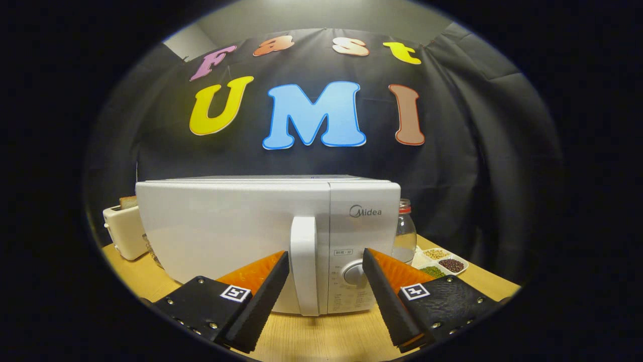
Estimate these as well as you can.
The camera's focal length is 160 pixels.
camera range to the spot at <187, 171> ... 50 centimetres
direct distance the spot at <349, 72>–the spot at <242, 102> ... 44 centimetres
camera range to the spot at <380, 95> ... 51 centimetres
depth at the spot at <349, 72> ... 50 centimetres
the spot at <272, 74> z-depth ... 49 centimetres
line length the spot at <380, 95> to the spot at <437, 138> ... 30 centimetres
